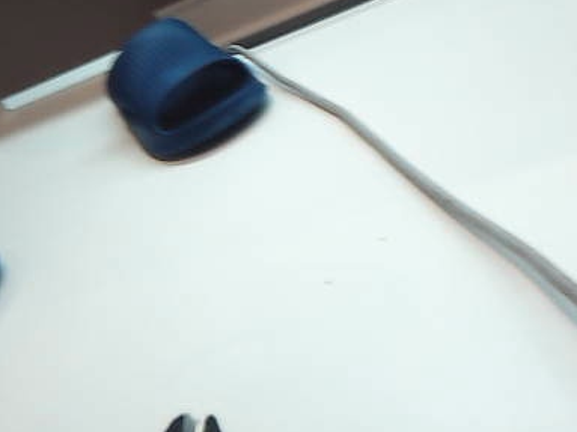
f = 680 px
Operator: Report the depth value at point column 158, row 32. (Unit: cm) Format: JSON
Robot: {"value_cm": 61.6}
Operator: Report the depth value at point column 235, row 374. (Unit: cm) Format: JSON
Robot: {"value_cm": 33.7}
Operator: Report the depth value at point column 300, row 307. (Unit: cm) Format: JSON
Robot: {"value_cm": 35.3}
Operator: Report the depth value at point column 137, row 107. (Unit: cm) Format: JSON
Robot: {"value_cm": 59.3}
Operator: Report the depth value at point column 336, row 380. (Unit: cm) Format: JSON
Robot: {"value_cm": 30.6}
